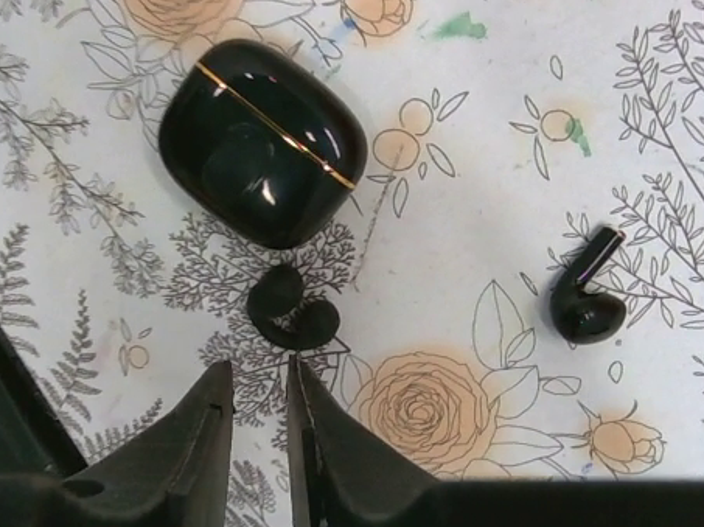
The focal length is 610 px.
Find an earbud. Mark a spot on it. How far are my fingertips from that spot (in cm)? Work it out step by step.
Where the fingertips would meet: at (259, 374), depth ≈ 14.9 cm
Earbud: at (275, 296), depth ≈ 17.8 cm
Ahead = object depth - fingertip depth = 17.8 - 14.9 = 2.9 cm
Right of the fingertips ≈ 0.5 cm
Down from the fingertips ≈ -1.9 cm
Straight-line distance = sqrt(ahead^2 + right^2 + down^2) = sqrt(2.9^2 + 0.5^2 + (-1.9)^2) = 3.5 cm
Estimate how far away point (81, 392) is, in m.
0.20
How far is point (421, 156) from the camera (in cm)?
16.8
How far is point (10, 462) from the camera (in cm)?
22.1
